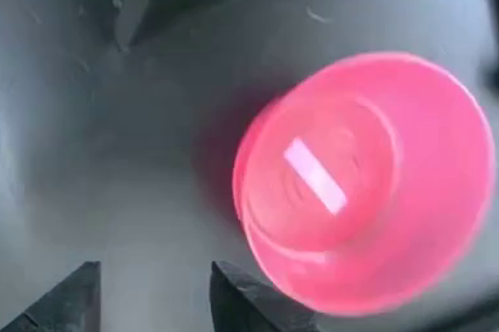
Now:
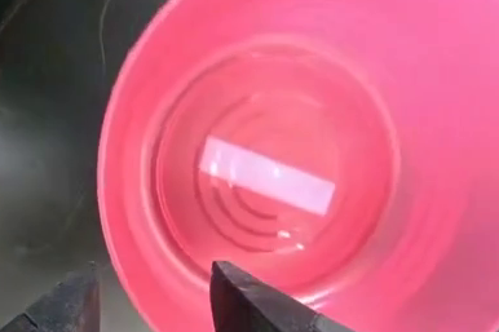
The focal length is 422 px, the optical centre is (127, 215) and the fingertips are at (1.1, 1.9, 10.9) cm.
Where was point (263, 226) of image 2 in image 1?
[298, 204]
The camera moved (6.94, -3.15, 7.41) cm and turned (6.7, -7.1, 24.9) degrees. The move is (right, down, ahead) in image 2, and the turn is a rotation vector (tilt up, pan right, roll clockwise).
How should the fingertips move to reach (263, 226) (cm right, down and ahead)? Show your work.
Same point in image 1: (298, 204)
Lens distortion: small
Without the rotation = (298, 204) rotated by (-6.7, 7.1, -24.9) degrees = (348, 166)
Shift in x = 348 - 263 = 85 px
Pixels from centre = 348 - 127 = 221 px
Depth = (focal length * move right - pixels from centre * move ahead) / shift = (422 * 6.94 - 221 * 7.41) / 85 = (2928.68 - 1637.61) / 85 = 1291.07 / 85 = 15.2 cm
Right of the camera = (x - centre x) * depth / focal length = (263 - 127) * 15.2 / 422 = 4.9 cm
Down from the camera = (y - centre y) * depth / focal length = (226 - 215) * 15.2 / 422 = 0.4 cm
Offset = (right, down, depth) - fingertips = (4.9, 0.4, 15.2) - (1.1, 1.9, 10.9) = (3.8, -1.5, 4.3) cm
If I closed now, would that point be between the fingertips? no
